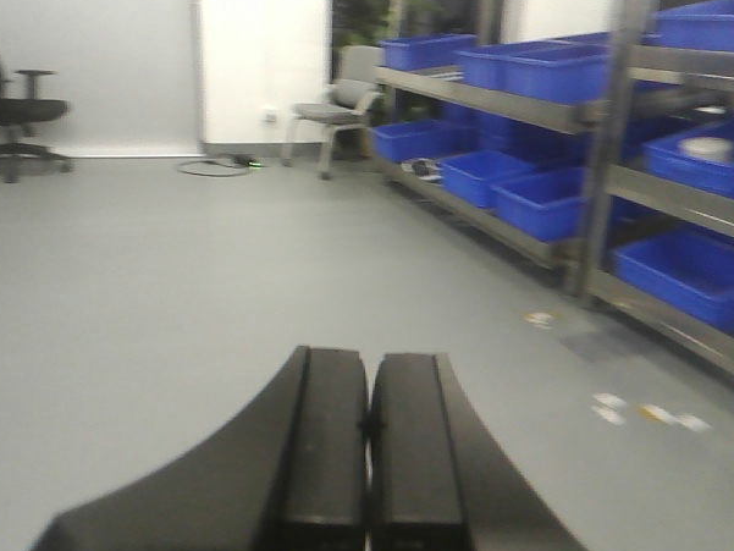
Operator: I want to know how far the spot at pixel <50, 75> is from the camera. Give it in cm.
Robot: 352.8 cm.
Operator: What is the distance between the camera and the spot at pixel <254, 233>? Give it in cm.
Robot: 279.6 cm.
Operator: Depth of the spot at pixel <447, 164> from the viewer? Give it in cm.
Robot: 293.8 cm.
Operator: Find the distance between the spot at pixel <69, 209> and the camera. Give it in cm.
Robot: 295.5 cm.
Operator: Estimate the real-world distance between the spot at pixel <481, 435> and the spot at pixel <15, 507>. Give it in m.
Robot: 1.462 m.
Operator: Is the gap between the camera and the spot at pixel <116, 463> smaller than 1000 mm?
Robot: No.
